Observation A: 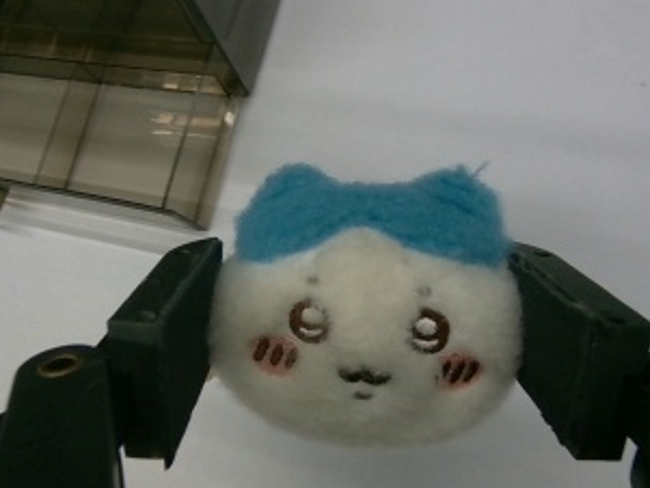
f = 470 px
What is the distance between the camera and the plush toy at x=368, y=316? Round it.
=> Along the camera's viewing axis, the plush toy at x=368, y=316 is 7 cm out.
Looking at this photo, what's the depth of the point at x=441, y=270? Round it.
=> In camera coordinates, the point at x=441, y=270 has a depth of 7 cm.
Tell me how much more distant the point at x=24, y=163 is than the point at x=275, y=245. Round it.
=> How much farther the point at x=24, y=163 is than the point at x=275, y=245 from the camera: 16 cm.
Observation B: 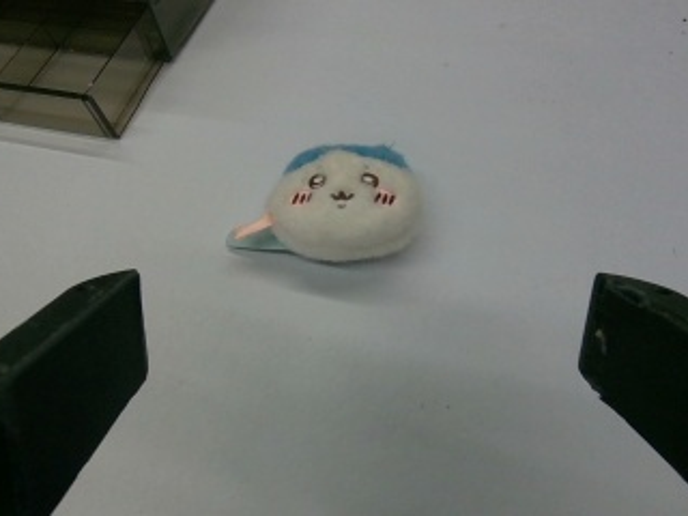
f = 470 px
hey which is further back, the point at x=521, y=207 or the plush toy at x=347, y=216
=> Comparing the plush toy at x=347, y=216 and the point at x=521, y=207, the more distant object is the point at x=521, y=207.
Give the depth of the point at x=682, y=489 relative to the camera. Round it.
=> Judging by eye, the point at x=682, y=489 is 16 cm from the camera.
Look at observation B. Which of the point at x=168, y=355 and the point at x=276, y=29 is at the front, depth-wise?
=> Between the point at x=168, y=355 and the point at x=276, y=29, the one more in the foreground is the point at x=168, y=355.
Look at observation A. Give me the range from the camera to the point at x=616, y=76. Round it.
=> The z-distance from the camera to the point at x=616, y=76 is 19 cm.
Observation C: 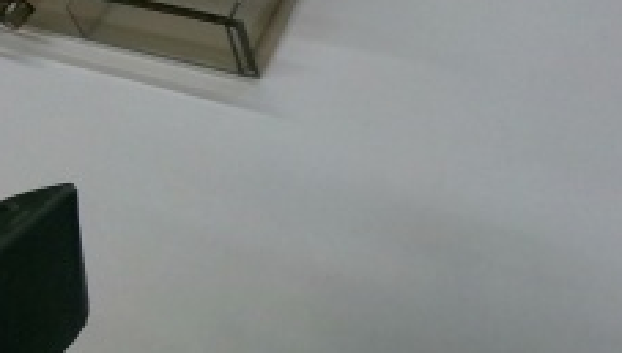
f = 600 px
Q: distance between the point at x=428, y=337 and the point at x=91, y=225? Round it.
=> The estimated distance from the point at x=91, y=225 to the point at x=428, y=337 is 11 cm.
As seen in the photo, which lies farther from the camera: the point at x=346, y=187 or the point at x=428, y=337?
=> In this photo, of the point at x=346, y=187 and the point at x=428, y=337, the more distant one is the point at x=346, y=187.
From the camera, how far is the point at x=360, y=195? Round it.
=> The z-distance from the camera to the point at x=360, y=195 is 20 cm.
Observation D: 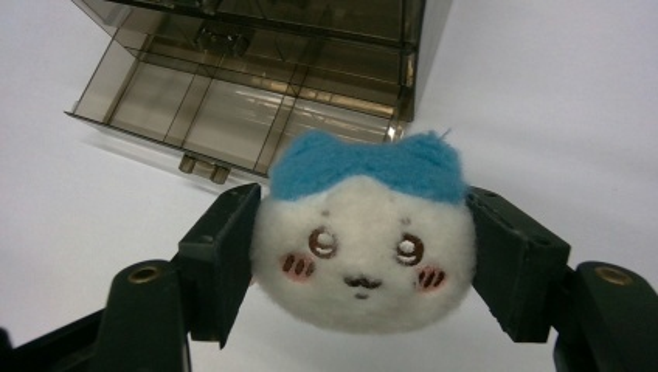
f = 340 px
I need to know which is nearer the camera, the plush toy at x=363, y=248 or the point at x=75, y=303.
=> Of the plush toy at x=363, y=248 and the point at x=75, y=303, the camera is closer to the plush toy at x=363, y=248.
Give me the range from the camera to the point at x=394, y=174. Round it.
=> The point at x=394, y=174 sits 7 cm from the camera.
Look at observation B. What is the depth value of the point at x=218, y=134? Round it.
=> The estimated depth of the point at x=218, y=134 from the camera is 25 cm.
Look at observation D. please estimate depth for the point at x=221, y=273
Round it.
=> The picture puts the point at x=221, y=273 at a depth of 6 cm.
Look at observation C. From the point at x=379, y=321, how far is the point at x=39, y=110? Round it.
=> The Euclidean distance from the point at x=379, y=321 to the point at x=39, y=110 measures 15 cm.
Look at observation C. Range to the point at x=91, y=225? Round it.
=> The point at x=91, y=225 sits 20 cm from the camera.
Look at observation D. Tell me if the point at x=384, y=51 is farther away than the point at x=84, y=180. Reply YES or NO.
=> NO
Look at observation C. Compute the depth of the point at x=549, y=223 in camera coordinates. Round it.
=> Along the camera's viewing axis, the point at x=549, y=223 is 18 cm out.
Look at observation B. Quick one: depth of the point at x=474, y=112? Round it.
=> The distance from the camera to the point at x=474, y=112 is 25 cm.
